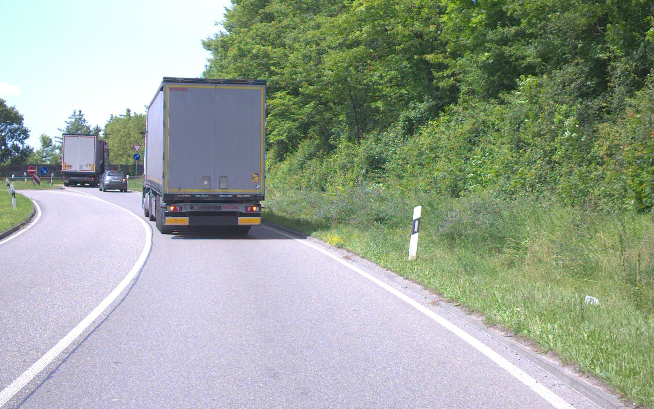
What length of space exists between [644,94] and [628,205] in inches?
179

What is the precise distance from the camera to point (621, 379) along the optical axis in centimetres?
799

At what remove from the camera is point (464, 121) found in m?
31.9

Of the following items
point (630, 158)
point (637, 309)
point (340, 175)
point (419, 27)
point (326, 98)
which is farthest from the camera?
point (326, 98)

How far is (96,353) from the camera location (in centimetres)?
1018

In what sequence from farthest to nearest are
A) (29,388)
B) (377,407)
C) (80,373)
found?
1. (80,373)
2. (29,388)
3. (377,407)

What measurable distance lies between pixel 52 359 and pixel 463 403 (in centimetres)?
374

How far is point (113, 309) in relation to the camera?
1369cm

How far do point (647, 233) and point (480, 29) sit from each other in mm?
15532

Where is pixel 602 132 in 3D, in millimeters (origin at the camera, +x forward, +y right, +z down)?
(21737, 5164, -1263)

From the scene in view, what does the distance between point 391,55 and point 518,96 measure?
1547 centimetres

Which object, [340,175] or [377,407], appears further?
[340,175]

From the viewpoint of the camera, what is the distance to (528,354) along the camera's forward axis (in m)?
10.1

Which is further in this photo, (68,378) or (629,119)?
(629,119)

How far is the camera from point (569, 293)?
1339cm

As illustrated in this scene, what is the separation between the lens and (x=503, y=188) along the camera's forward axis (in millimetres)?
25963

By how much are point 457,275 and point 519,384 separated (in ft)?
24.6

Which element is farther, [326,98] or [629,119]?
[326,98]

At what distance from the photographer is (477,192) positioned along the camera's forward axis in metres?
27.3

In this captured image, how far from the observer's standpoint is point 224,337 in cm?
1126

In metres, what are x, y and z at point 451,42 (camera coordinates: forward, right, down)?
(35.26, 3.83, -4.73)

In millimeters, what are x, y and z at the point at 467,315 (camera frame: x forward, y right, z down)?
(12828, 1569, 1255)

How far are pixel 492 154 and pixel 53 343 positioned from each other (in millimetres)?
18819
